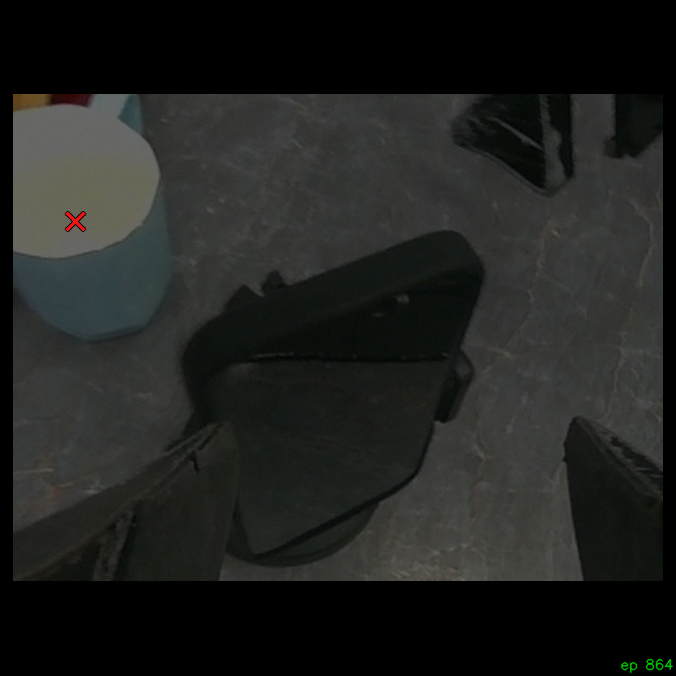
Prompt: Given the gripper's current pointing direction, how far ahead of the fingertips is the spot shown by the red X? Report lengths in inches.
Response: The spot shown by the red X is 6.2 in ahead.

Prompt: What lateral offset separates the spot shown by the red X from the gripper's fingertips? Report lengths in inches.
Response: 5.6 in to the left to line up with the spot shown by the red X.

